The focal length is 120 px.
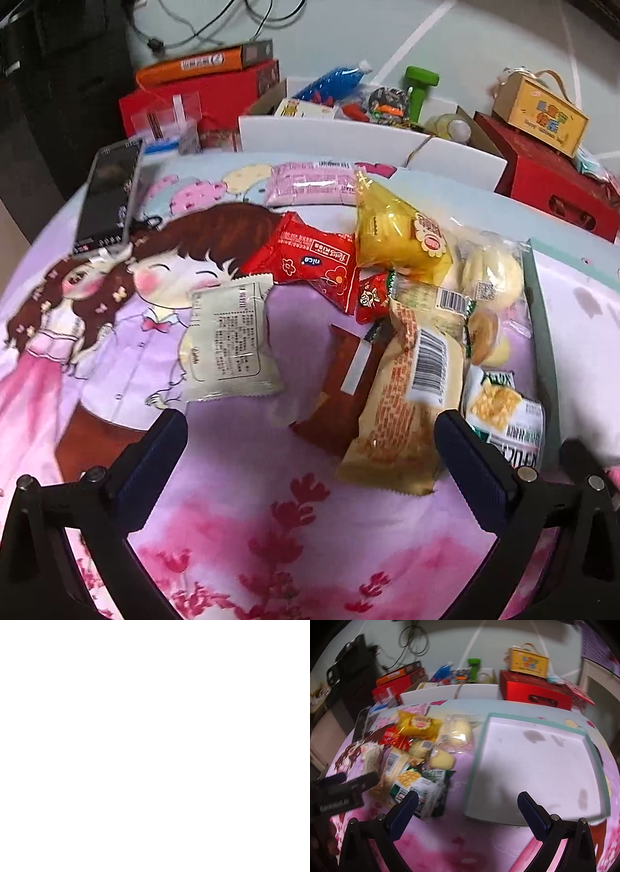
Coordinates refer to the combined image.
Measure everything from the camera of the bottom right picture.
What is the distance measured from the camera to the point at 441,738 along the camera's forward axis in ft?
0.734

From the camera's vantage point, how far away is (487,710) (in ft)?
1.045

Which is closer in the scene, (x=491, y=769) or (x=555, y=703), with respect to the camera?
(x=491, y=769)

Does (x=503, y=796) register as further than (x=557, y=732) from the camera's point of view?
No

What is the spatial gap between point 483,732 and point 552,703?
39.7 centimetres

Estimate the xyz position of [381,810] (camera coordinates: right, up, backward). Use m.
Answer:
(-0.160, -0.101, -0.164)

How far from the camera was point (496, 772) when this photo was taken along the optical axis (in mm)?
199

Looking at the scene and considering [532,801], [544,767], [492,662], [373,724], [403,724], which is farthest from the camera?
[492,662]

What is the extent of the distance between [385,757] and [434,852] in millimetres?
232

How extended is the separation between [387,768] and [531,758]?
25.2 centimetres

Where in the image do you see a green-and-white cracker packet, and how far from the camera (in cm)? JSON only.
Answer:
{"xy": [418, 784], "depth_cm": 14.0}

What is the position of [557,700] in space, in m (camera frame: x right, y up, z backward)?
(0.388, 0.239, -0.359)

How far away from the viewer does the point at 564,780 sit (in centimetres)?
16.6

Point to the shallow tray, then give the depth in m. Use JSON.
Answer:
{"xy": [538, 763], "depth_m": 0.198}

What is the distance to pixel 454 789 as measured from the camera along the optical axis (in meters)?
0.187

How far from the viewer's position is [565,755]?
0.199 metres

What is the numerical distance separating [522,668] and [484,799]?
0.614 metres

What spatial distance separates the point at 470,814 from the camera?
0.159m

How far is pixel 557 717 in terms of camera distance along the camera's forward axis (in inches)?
11.13
